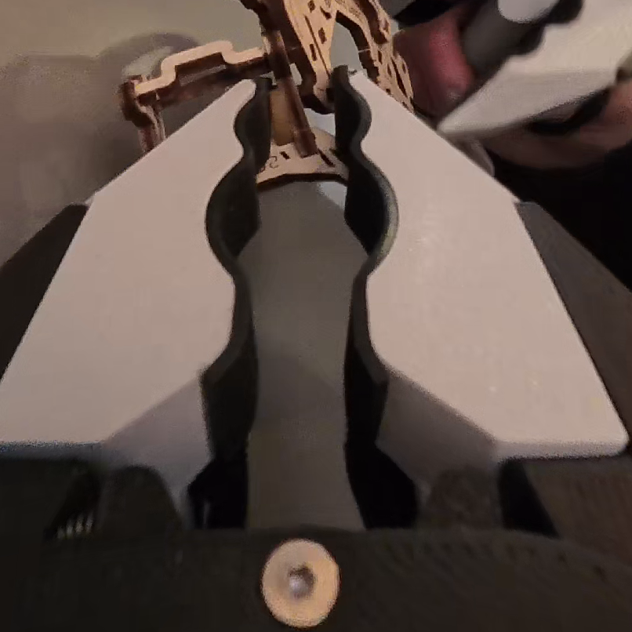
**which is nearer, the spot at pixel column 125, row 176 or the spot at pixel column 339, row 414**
the spot at pixel column 125, row 176

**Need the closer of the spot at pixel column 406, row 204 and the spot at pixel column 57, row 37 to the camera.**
the spot at pixel column 406, row 204

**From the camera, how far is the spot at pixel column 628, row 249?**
approx. 13.9 in

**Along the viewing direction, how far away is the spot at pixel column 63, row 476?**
approx. 2.6 in

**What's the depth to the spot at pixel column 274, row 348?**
approx. 8.1 in

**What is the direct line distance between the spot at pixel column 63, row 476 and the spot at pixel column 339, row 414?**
approx. 6.5 in

